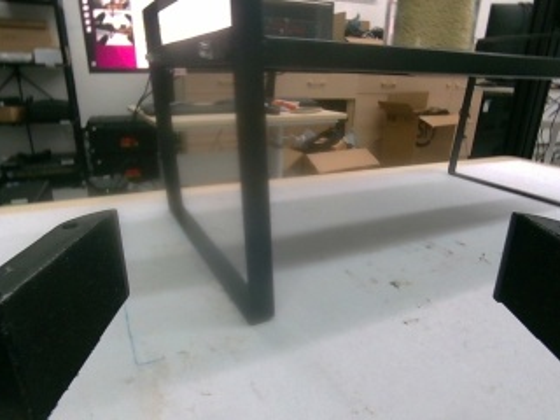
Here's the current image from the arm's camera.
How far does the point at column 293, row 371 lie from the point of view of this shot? 18.2 cm
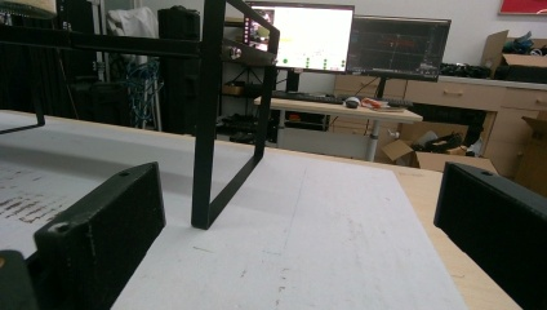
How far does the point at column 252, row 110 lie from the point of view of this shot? 326.7 cm
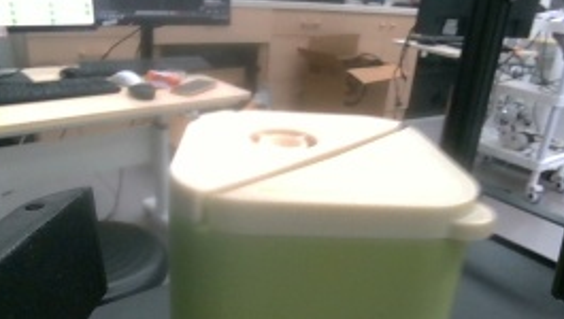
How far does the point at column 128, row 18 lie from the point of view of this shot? 150.8 cm
